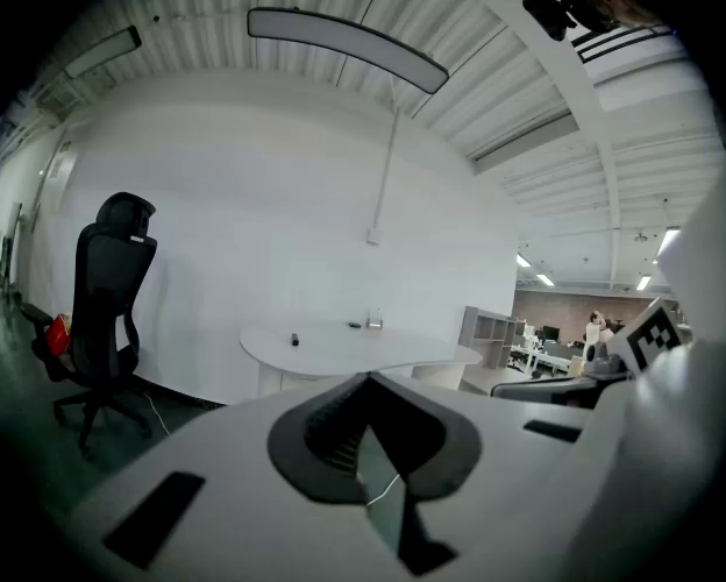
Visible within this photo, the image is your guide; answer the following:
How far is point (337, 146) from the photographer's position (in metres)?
0.97

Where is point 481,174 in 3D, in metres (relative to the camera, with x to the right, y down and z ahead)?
(1.205, -1.200, 1.393)

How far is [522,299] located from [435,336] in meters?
5.14

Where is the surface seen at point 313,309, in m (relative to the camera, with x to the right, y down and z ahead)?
(-0.285, 0.104, 0.988)

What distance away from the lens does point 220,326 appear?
82.0cm

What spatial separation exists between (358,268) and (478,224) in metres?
1.27

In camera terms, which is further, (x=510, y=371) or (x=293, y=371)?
(x=510, y=371)

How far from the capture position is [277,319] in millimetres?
925

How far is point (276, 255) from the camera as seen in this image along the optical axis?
35.68 inches

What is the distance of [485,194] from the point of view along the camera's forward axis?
1.45m

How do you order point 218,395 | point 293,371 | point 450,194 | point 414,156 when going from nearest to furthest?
point 293,371 < point 218,395 < point 414,156 < point 450,194

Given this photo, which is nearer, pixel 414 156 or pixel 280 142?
pixel 280 142

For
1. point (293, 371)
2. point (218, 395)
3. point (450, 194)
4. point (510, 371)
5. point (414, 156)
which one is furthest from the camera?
point (510, 371)

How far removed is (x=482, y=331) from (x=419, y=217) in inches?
45.89

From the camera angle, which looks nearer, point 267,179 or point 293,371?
point 293,371

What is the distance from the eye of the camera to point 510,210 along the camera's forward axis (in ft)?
5.34

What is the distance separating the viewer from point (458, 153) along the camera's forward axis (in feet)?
4.33

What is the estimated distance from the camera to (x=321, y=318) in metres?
1.00

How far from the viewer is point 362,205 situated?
3.437 feet

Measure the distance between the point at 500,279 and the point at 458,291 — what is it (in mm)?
701

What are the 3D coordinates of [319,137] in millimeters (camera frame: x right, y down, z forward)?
(-289, -1009, 922)

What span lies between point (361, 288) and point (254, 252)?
65.3cm

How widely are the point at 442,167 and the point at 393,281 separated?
3.688 ft
